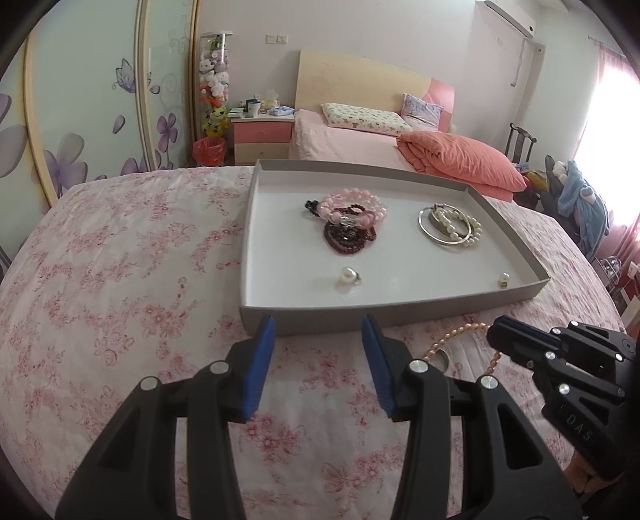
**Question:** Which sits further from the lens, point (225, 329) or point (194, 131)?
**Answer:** point (194, 131)

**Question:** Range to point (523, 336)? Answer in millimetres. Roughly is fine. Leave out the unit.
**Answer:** 102

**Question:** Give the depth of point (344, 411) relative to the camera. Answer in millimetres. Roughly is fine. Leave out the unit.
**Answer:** 126

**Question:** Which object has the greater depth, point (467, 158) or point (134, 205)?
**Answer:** point (467, 158)

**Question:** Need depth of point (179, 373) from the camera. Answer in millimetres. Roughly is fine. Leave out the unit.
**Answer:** 125

